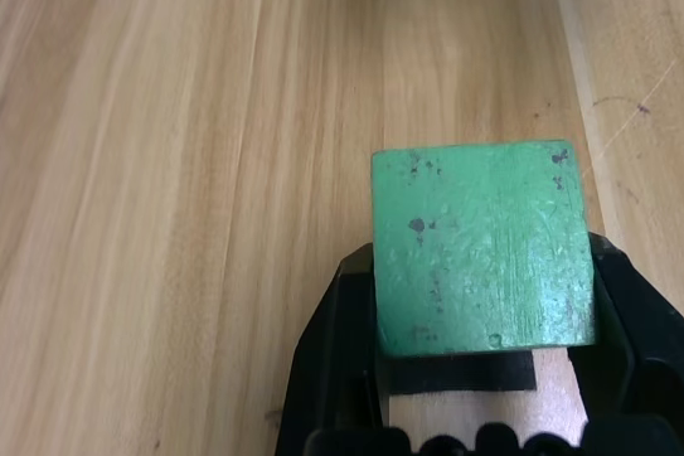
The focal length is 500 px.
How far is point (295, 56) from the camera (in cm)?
21.9
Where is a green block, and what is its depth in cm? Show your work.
Location: (485, 266)
Endpoints: (374, 255), (588, 241)
Span in the image = sqrt((588 - 374)^2 + (255 - 241)^2) = 214 px
Actual span: about 4.1 cm
Depth = focal length * actual span / span in the image = 500 * 4.1 / 214 = 9.6 cm
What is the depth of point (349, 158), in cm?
19.6
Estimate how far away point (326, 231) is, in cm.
18.3
